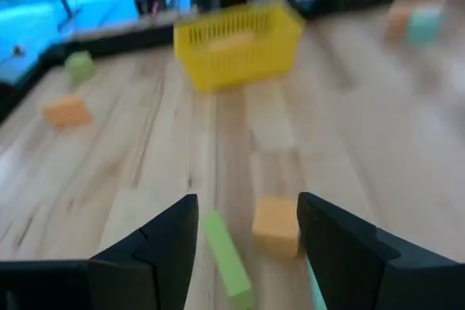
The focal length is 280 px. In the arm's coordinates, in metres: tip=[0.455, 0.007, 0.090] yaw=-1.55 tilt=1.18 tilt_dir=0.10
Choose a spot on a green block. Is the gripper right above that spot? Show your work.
Green block: pixel (231, 268)
Where the gripper would land: (267, 301)
Gap right in the picture ≈ -0.018 m
Gap up in the picture ≈ 0.009 m
Picture right, in the arm's axes = (cos(yaw), sin(yaw)) = (cos(-1.55), sin(-1.55)) = (0.021, -1.000)
Picture up, in the arm's axes = (-sin(yaw), cos(yaw)) = (1.000, 0.021)
Move = gap right · picture right + gap up · picture up = -0.018 · (0.021, -1.000) + 0.009 · (1.000, 0.021) = (0.009, 0.018) m
Goal = tip + move = (0.455, 0.007) + (0.009, 0.018) = (0.464, 0.025) m
Distance to move = √(0.009² + 0.018²) = 0.02012 m
Lined up (within 0.02 m)? 0.02012 ≥ 0.02, so no
